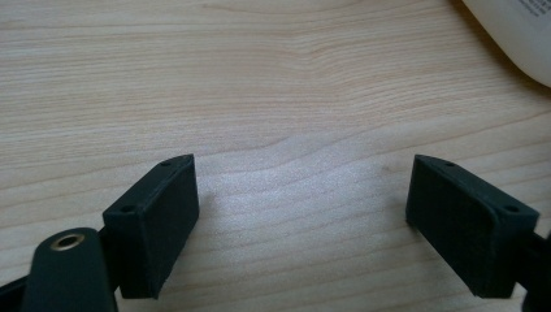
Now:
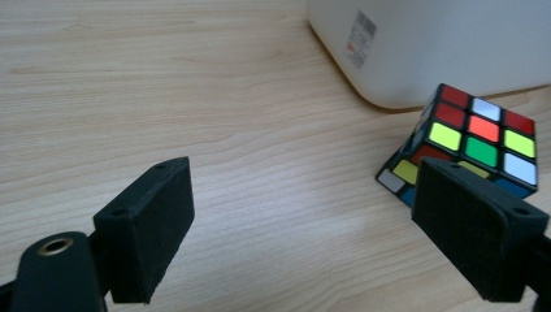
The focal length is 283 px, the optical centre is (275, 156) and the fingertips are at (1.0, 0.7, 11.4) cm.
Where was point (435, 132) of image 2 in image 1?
out of view
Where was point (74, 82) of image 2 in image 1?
[60, 43]
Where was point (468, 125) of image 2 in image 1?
out of view
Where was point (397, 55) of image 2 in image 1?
out of view
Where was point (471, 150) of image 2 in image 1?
out of view
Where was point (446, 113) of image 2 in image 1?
out of view
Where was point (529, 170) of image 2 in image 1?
out of view
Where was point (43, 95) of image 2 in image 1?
[17, 63]
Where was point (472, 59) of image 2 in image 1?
out of view
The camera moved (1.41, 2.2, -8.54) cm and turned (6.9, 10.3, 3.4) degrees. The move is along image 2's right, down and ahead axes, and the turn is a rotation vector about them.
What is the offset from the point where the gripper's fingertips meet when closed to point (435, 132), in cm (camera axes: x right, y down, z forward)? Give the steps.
Match in image 1: out of view, so can't triangulate
Estimated depth ≈ 14.6 cm
Right of the camera = (x − centre x) × depth / focal length = (435 − 275) × 14.6 / 283 = 8.3 cm
Down from the camera = (y − centre y) × depth / focal length = (132 − 156) × 14.6 / 283 = -1.2 cm
From the fingertips = (right, down, depth) − fingertips = (8.3, -1.2, 14.6) − (1.0, 0.7, 11.4) = (7.3, -1.9, 3.2) cm
Would the fingertips close on that exact spot? no
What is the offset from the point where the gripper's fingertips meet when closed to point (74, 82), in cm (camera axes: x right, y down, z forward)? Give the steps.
Match in image 1: (60, 43)
Lens distortion: small
Corrected for the turn = (60, 43) rotated by (-6.9, -10.3, -3.4) degrees = (-29, 81)
Shift in x = -29 − 74 = -103 px
Pixels from centre = -29 − 275 = -304 px
Depth = (focal length × move right − pixels from centre × move ahead) / shift = (283 × 1.41 − (-304) × (-8.54)) / (-103) = (399.03 − 2596.16) / (-103) = -2197.13 / (-103) = 21.3 cm
Right of the camera ≈ -15.3 cm
Down from the camera ≈ -5.7 cm
From the fingertips = (right, down, depth) − fingertips = (-15.3, -5.7, 21.3) − (1.0, 0.7, 11.4) = (-16.3, -6.4, 9.9) cm
Would the fingertips close on that exact spot? no
